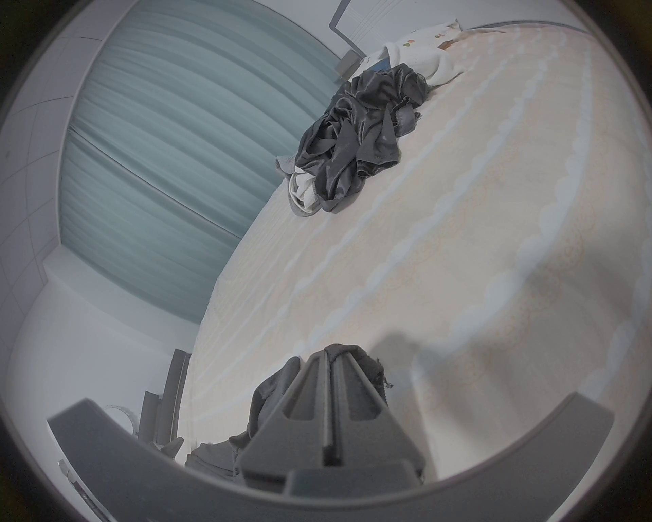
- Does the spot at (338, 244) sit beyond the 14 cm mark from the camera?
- Yes
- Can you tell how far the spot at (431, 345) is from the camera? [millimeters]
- About 90 mm
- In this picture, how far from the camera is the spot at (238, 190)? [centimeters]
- About 127.7 cm
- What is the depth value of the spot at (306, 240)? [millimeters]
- About 299 mm
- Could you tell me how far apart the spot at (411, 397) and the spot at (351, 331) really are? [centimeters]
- About 7.0 cm
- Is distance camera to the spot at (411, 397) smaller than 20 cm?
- Yes
